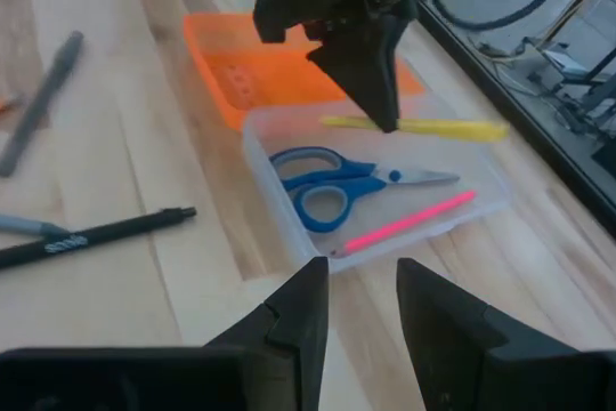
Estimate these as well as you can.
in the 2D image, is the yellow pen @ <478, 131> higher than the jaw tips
Yes.
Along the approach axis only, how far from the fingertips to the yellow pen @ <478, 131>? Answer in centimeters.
16.2cm in the pointing direction.
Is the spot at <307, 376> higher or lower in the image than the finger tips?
The spot at <307, 376> is lower in the image.
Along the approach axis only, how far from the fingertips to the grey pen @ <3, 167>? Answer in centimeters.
12.4cm in the pointing direction.
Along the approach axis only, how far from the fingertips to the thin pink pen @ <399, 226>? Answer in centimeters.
18.3cm in the pointing direction.
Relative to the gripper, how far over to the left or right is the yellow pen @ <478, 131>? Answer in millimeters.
Best guess: 92mm to the right.
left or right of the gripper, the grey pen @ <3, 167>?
Left for the grey pen @ <3, 167>.
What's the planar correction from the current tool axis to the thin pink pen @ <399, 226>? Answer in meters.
To line the gripper up with the thin pink pen @ <399, 226> in its own frame, it should move 0.047m to the right and 0.065m down.
